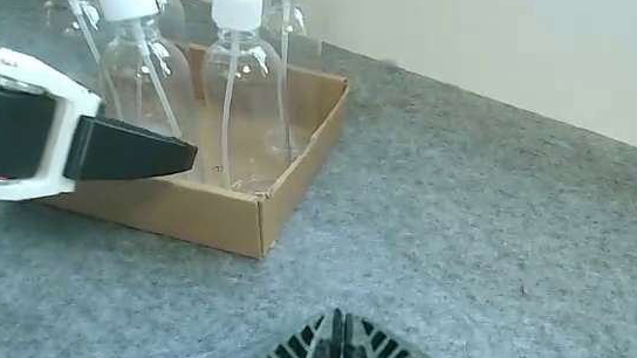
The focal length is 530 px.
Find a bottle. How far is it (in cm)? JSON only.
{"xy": [248, 150], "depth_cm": 30.3}
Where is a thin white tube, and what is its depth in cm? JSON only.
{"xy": [137, 28], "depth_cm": 24.9}
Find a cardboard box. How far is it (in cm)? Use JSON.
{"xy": [233, 221], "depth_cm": 27.0}
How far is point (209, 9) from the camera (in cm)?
53.9
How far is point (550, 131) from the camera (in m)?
0.428
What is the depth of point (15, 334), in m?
0.233
